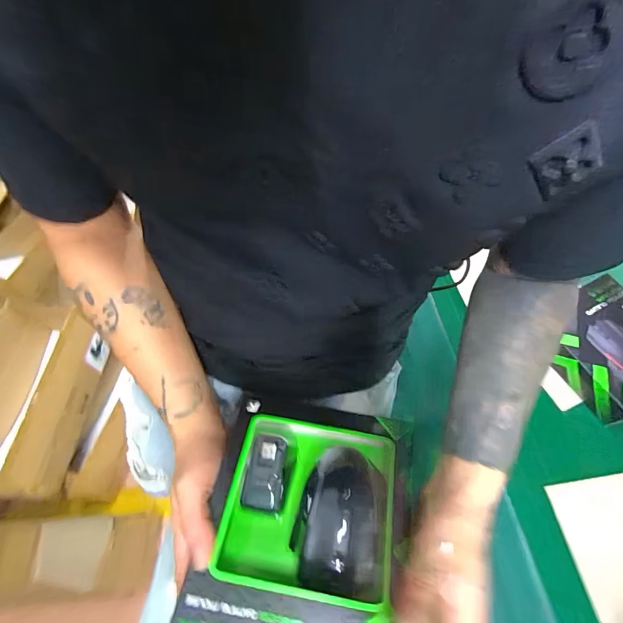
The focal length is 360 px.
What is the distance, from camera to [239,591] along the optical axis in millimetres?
240

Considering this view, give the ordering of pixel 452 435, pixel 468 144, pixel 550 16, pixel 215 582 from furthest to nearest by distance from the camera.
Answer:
1. pixel 452 435
2. pixel 215 582
3. pixel 468 144
4. pixel 550 16

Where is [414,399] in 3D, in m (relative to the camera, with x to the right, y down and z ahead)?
(0.172, 0.149, 0.579)

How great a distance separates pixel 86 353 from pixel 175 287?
3.001ft

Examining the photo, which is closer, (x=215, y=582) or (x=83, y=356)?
(x=215, y=582)

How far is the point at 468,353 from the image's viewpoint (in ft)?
1.071

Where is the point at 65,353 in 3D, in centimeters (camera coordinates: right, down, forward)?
(-67.8, 12.4, 101.3)

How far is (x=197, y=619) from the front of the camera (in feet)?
0.749

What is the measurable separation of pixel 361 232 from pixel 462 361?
18.4 centimetres

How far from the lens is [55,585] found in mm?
1108

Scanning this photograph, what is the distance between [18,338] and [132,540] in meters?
0.695

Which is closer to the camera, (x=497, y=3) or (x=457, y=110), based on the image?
(x=497, y=3)

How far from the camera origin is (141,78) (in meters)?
0.174

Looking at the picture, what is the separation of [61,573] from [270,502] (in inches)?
52.82

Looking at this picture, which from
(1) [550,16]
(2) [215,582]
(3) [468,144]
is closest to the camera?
(1) [550,16]

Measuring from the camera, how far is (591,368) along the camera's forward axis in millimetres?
498

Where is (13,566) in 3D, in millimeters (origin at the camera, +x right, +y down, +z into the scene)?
(-913, 793, 1077)

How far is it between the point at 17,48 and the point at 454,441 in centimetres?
35.7

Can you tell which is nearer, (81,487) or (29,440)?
(29,440)

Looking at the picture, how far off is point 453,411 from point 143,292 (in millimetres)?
304

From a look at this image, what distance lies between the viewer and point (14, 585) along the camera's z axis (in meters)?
1.052

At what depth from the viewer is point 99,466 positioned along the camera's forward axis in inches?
47.25

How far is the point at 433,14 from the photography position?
0.138 m
